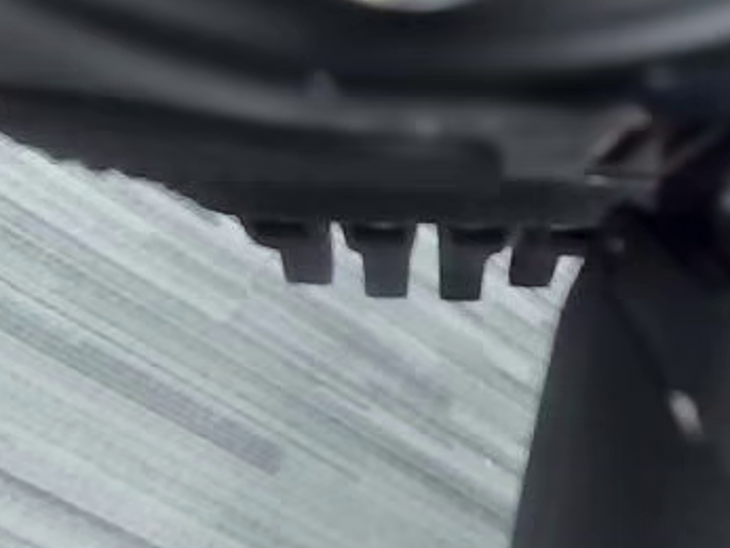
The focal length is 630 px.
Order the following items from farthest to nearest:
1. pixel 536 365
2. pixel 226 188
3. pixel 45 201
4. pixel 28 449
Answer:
pixel 536 365 > pixel 45 201 > pixel 28 449 > pixel 226 188

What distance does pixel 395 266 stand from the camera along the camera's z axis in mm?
125

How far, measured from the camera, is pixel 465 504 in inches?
28.54

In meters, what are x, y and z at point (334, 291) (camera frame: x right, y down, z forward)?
(-0.037, 0.025, 0.786)

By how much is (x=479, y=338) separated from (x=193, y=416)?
0.40 metres

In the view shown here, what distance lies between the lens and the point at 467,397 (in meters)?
0.80

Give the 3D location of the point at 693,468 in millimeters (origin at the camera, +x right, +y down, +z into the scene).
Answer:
(26, 15, 46)

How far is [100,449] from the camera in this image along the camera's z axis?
589 millimetres

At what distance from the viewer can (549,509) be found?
5.8 cm

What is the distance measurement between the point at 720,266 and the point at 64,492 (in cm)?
61.4

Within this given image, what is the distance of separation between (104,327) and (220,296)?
0.12 meters

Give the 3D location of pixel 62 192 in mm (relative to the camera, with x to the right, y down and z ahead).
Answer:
(-309, -81, 692)

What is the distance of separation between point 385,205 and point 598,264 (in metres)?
0.03

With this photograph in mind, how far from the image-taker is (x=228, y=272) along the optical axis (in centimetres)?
73.4

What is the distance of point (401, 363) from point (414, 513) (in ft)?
0.59

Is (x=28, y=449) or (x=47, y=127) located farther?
(x=28, y=449)

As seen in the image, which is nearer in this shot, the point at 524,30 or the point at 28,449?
the point at 524,30

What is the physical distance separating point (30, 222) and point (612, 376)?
0.70 meters

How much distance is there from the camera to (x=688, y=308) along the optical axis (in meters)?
0.05

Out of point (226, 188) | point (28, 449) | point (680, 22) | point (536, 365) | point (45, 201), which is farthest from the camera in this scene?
point (536, 365)

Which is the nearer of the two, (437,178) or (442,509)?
(437,178)

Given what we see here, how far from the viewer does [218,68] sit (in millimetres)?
51

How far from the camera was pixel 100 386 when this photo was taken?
0.62 meters
